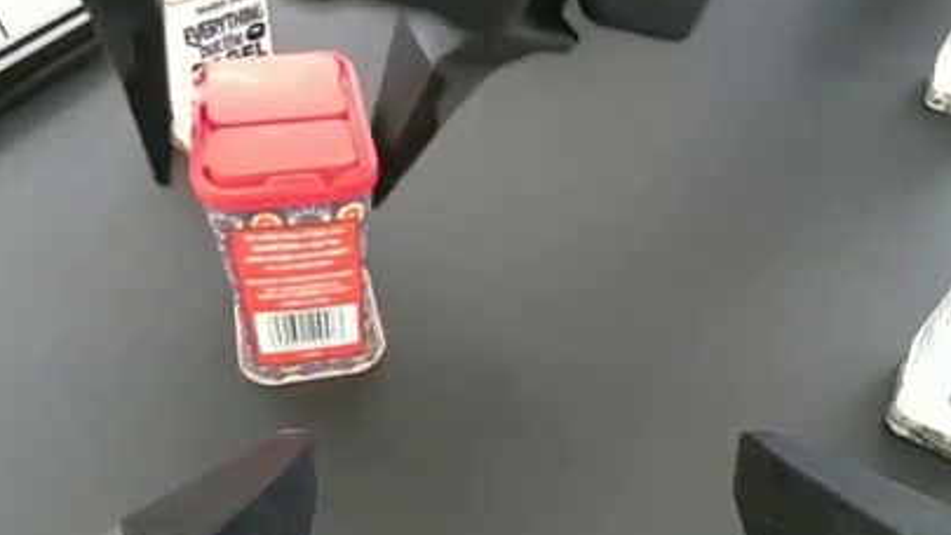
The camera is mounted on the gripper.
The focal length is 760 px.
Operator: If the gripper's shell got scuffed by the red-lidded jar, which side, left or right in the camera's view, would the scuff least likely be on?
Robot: right
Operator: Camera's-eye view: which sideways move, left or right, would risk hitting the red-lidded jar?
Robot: left
